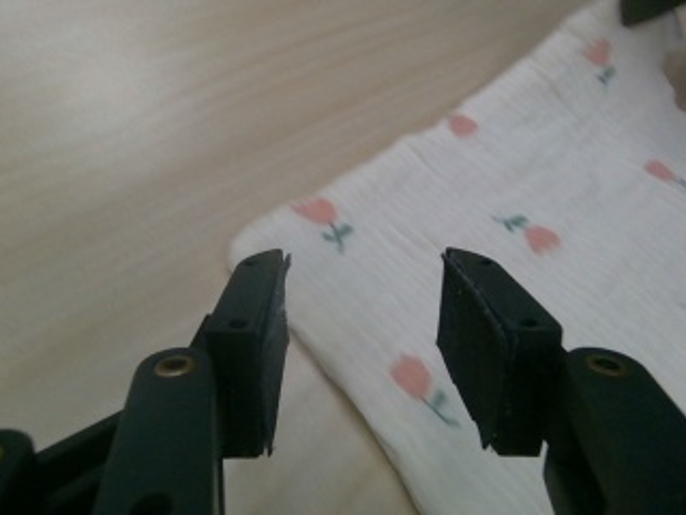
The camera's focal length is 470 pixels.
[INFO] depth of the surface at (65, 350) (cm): 14.5
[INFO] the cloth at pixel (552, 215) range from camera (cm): 22.3
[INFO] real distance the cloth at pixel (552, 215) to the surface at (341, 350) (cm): 12.6
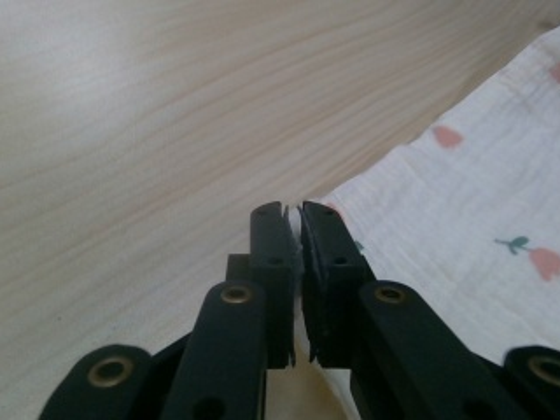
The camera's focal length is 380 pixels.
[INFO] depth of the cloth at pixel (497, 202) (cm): 17.7
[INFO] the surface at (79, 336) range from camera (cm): 11.4
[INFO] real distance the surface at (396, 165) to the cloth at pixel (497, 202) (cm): 4.8
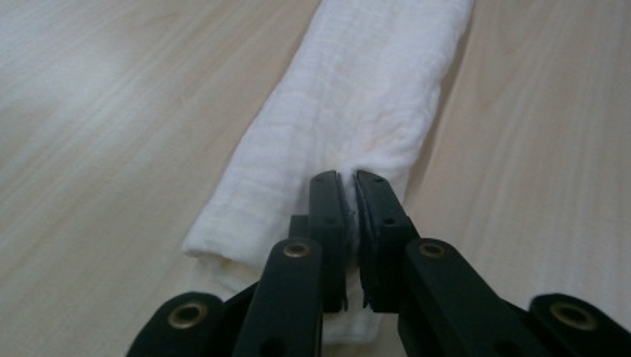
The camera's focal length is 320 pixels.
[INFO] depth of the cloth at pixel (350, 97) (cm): 13.2
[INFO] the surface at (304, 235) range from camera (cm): 8.3
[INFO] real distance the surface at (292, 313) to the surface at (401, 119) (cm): 8.6
